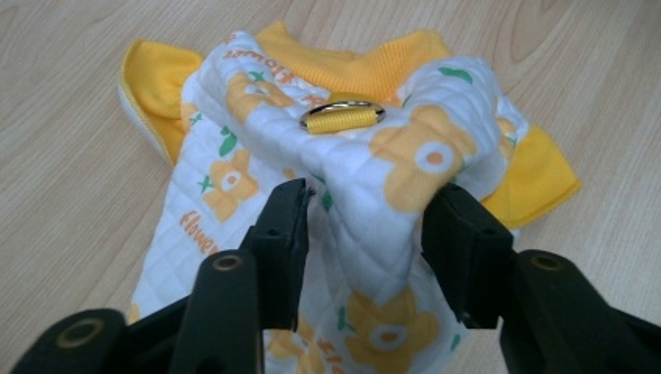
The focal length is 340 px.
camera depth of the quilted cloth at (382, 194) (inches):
3.2
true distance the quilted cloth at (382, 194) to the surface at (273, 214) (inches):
1.0
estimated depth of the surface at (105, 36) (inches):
7.8
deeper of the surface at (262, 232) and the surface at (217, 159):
surface at (217, 159)
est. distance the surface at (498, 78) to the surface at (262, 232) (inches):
6.7
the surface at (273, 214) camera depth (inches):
3.2
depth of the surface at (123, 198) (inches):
7.0
